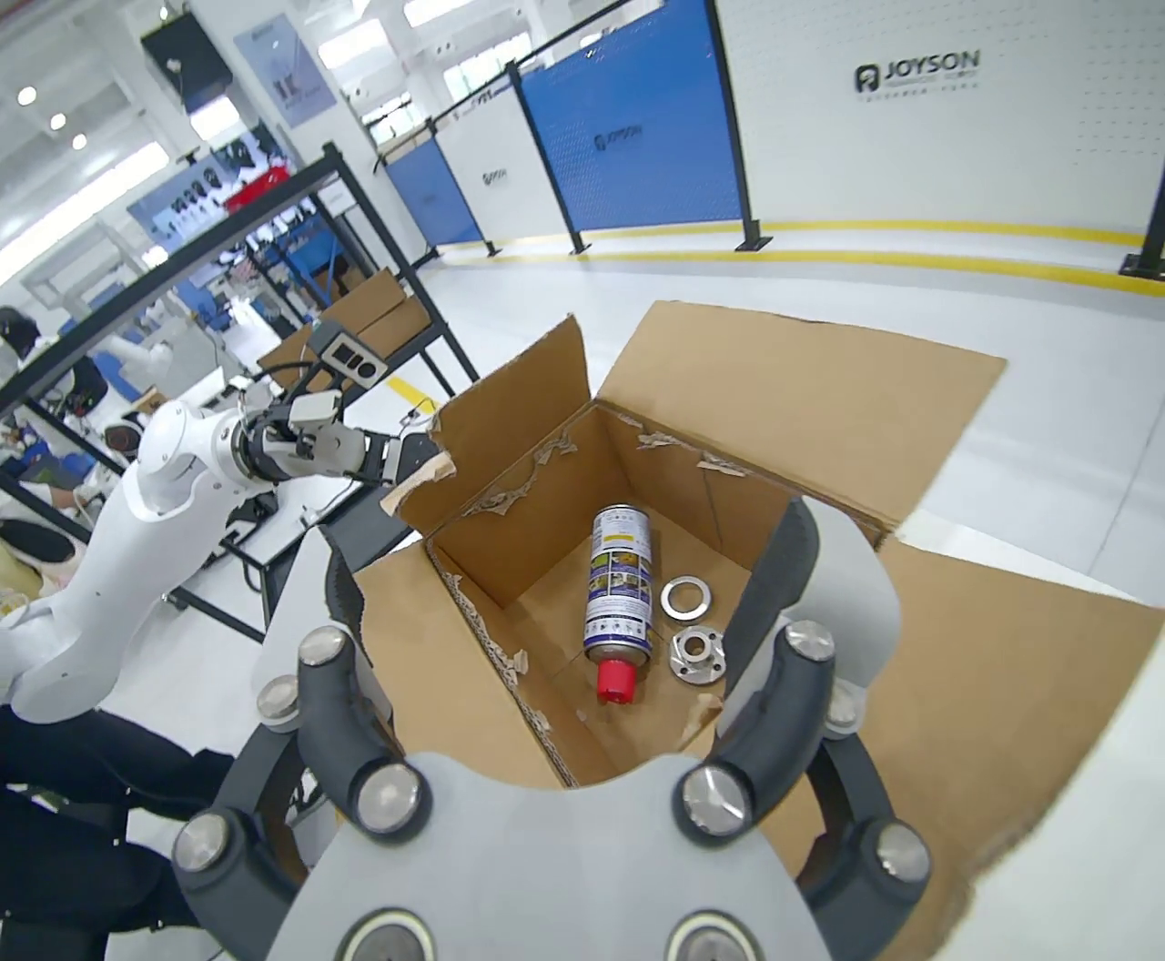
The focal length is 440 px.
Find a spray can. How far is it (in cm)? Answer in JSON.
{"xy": [621, 583], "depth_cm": 43.6}
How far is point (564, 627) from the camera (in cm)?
47.8
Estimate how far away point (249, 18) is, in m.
2.547
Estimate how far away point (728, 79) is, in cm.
170.7
